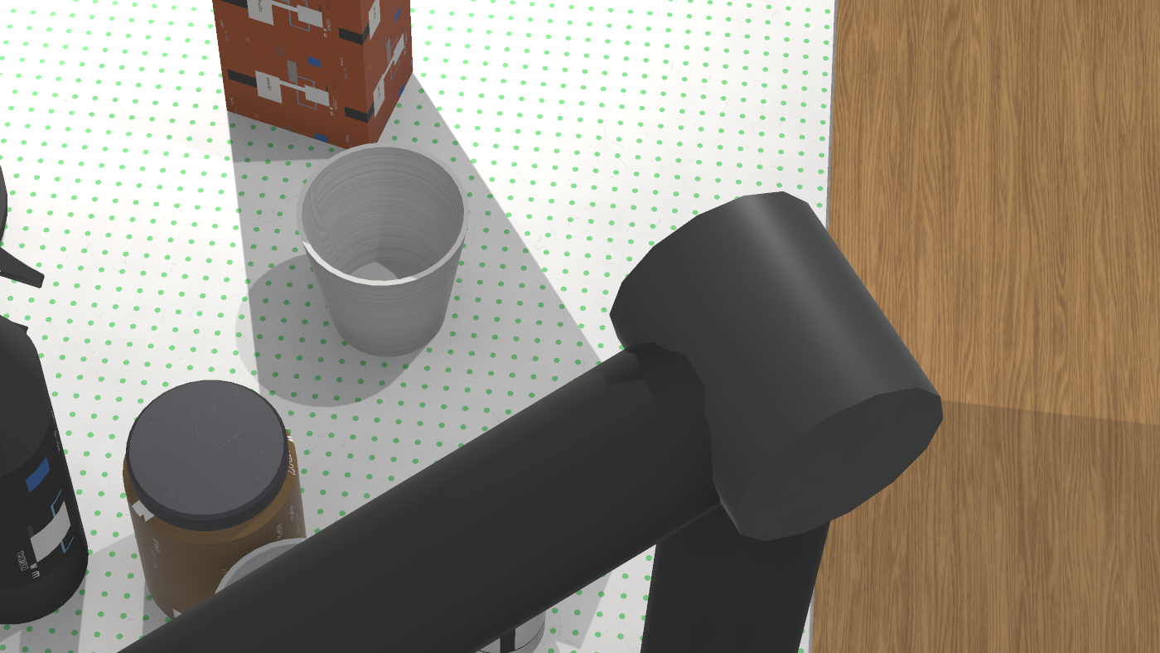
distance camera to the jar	1.39 m
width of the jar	0.08 m
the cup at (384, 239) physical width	0.09 m
